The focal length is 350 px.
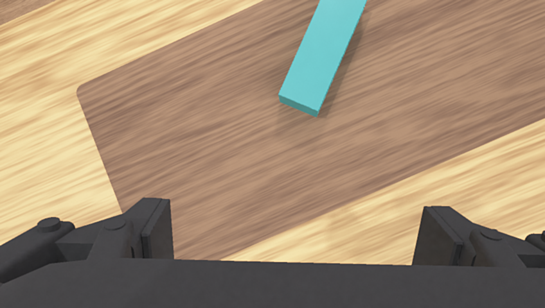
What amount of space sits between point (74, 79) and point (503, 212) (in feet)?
1.69

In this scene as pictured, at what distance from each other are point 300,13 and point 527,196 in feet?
1.05

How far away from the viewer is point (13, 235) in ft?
1.35

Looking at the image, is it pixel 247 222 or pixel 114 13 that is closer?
pixel 247 222

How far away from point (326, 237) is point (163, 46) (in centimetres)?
29.3

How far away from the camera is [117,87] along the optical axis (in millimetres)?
415

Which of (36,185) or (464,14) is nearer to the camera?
(464,14)

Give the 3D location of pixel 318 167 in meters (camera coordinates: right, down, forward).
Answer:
(0.052, 0.016, 0.390)

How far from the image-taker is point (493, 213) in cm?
37.4

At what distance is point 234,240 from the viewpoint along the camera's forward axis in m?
0.39

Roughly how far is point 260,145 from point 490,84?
0.26m

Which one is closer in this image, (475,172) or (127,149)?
(475,172)

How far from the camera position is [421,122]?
0.39 m

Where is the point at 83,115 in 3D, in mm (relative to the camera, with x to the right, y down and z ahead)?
(-227, -47, 418)

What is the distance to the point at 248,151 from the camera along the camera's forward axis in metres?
0.40

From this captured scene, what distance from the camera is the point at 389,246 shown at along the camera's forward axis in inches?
14.95

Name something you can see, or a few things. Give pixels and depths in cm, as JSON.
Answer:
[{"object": "block", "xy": [320, 54], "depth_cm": 36.2}]

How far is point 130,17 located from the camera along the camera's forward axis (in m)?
0.42
